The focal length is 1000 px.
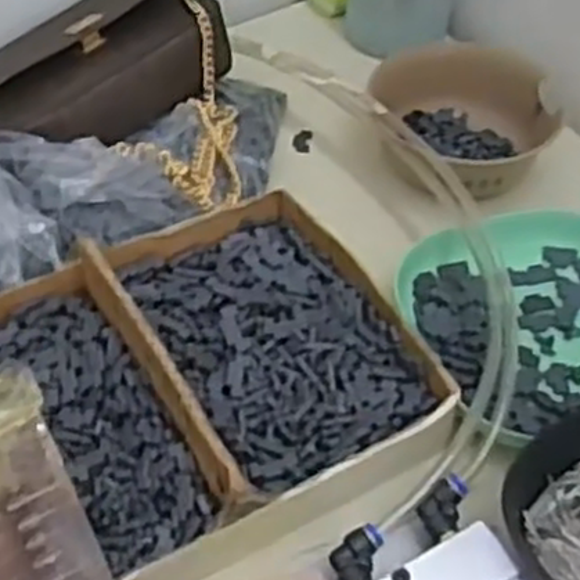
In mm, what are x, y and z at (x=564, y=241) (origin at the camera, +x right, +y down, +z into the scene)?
(153, -28, 577)

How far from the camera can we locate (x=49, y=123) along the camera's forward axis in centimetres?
56.9

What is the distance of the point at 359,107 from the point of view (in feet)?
1.959

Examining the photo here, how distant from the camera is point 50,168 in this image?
54.3cm

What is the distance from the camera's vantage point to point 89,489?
44.8 cm

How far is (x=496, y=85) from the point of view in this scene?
62.9 centimetres

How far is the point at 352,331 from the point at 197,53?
0.208m

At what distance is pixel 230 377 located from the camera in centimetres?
49.1

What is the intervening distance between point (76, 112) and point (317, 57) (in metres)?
0.251

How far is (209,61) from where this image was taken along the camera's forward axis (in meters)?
0.606

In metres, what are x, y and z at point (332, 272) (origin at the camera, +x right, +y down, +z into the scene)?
(0.022, -0.010, 0.533)

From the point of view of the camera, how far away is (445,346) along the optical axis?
535 mm

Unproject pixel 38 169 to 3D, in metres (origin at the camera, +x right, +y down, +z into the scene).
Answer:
(-0.141, -0.067, 0.544)

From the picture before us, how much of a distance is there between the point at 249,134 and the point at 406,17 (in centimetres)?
16.6

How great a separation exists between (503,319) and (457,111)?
214mm

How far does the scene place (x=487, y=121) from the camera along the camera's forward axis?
0.650m

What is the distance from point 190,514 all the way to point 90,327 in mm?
111
